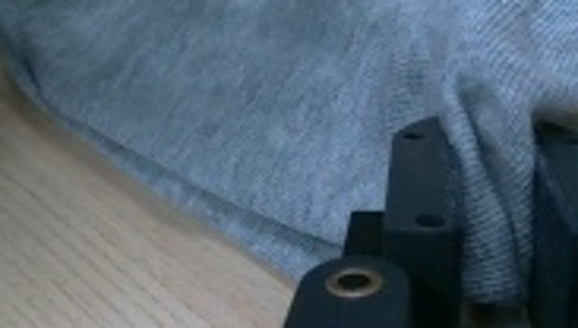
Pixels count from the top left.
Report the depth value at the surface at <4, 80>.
about 18.2 centimeters
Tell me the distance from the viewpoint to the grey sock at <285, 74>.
about 13.5 centimeters
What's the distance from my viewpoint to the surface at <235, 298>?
about 12.8 centimeters
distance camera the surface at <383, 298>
about 6.5 centimeters
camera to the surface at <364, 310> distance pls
about 6.3 centimeters
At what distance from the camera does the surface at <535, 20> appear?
about 8.6 centimeters
